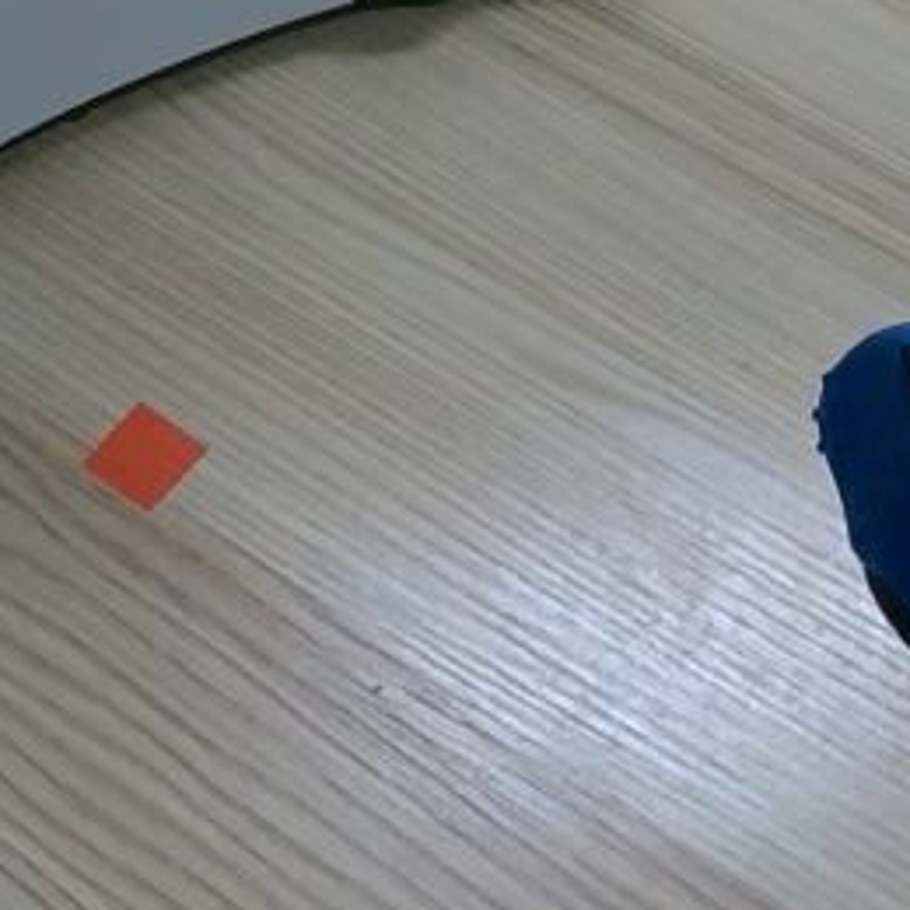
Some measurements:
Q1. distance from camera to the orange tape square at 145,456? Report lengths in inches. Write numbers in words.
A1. Twelve inches.

